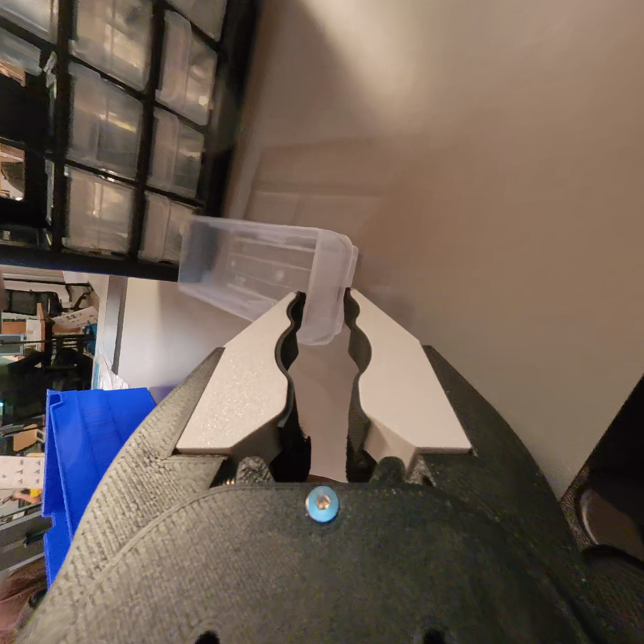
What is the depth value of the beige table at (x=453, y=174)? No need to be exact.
5 inches
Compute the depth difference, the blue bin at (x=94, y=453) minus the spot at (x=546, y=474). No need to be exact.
7 inches
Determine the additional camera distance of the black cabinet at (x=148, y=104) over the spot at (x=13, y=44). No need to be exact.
2 inches
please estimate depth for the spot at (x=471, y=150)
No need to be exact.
5 inches
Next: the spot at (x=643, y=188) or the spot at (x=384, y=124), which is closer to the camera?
The spot at (x=643, y=188)
